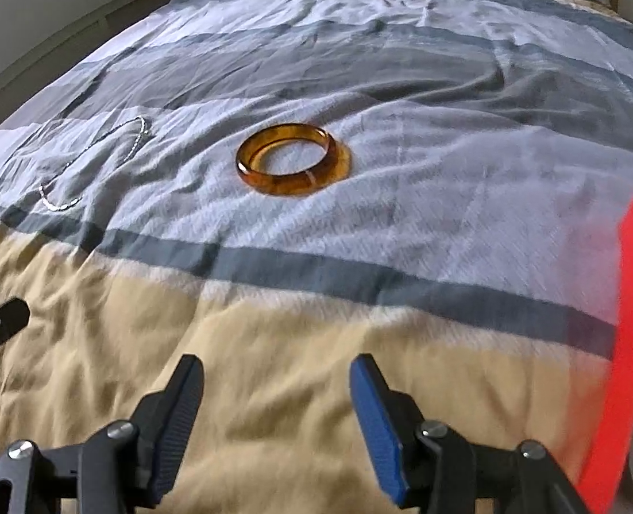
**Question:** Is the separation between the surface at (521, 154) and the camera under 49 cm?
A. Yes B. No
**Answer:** A

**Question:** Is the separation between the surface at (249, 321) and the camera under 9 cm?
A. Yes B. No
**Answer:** B

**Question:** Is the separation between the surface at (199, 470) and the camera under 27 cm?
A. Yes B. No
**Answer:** A

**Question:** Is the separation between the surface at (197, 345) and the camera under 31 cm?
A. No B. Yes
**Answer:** B

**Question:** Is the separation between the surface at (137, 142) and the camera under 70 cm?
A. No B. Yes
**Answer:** B

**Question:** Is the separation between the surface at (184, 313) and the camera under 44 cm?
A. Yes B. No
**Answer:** A

